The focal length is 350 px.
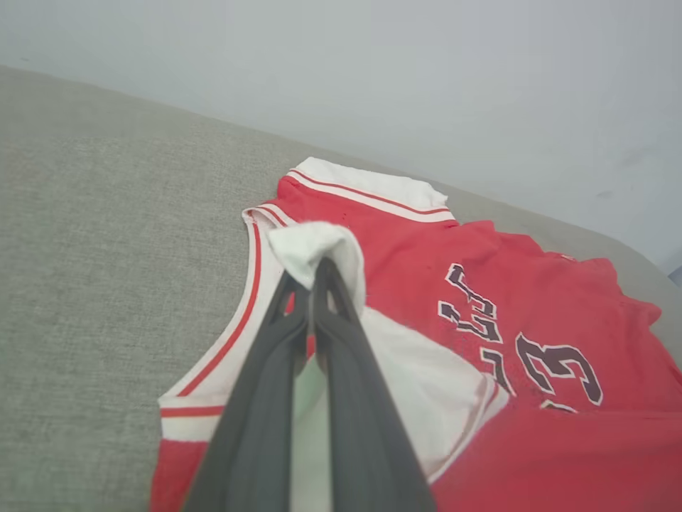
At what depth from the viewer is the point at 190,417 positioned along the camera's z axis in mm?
152

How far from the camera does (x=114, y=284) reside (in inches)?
7.10

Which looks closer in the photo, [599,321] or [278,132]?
[599,321]

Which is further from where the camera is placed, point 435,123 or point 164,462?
point 435,123

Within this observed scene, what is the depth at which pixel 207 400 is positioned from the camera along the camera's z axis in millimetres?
159

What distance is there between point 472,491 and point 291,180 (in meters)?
0.242

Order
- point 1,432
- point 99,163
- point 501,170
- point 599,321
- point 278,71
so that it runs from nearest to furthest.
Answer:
1. point 1,432
2. point 99,163
3. point 599,321
4. point 278,71
5. point 501,170

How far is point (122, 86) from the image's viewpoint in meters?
0.479

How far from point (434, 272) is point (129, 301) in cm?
19.9

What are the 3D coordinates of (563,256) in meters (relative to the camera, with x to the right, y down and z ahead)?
(0.247, 0.000, 0.399)

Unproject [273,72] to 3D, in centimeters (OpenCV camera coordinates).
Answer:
(-9.9, -26.9, 49.6)

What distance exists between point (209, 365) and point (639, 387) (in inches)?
13.35

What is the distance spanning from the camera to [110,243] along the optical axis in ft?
0.646

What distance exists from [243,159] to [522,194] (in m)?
0.614

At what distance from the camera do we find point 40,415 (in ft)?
0.430

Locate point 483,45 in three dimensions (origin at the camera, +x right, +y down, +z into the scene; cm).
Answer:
(21.1, -31.3, 51.1)

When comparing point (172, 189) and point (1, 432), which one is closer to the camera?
point (1, 432)

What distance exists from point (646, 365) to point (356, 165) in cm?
34.0

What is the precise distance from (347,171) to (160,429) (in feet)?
0.866

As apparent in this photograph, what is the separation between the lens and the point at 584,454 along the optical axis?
20.5 centimetres

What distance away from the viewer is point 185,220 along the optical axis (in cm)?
23.1

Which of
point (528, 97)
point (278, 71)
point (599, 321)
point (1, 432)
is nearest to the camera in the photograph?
point (1, 432)

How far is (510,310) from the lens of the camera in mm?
289
